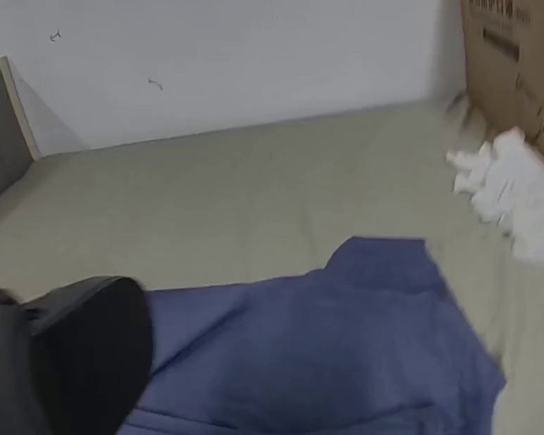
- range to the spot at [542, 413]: 32.5 cm
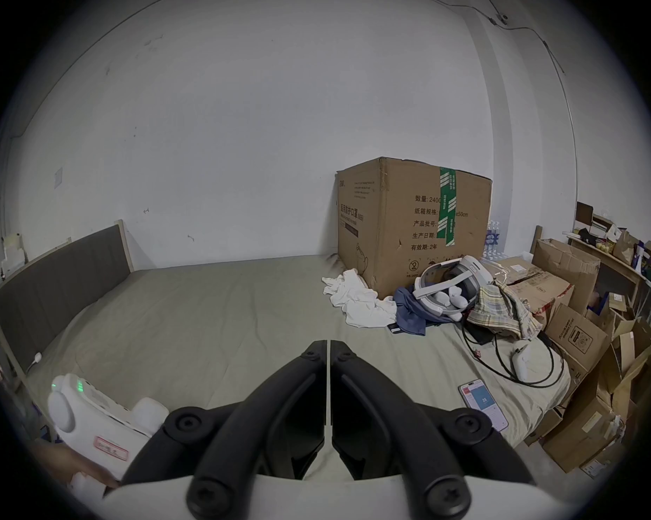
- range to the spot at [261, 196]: 107.2 cm
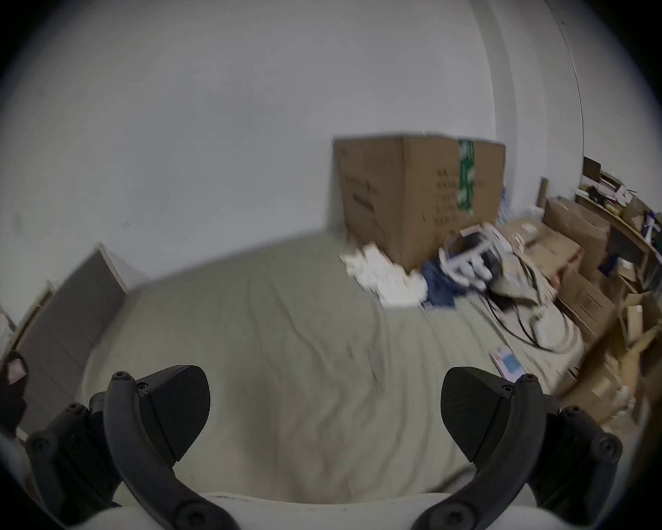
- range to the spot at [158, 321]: 67.8 cm
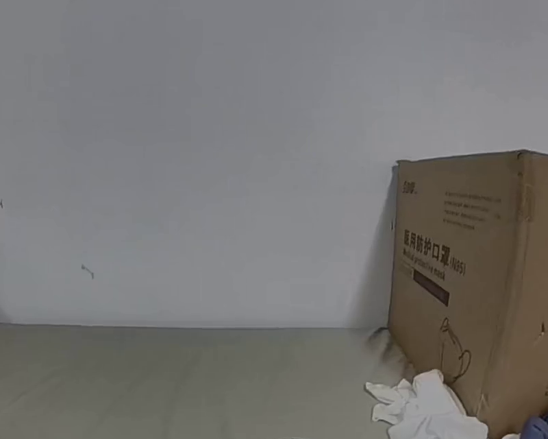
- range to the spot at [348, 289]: 113.2 cm
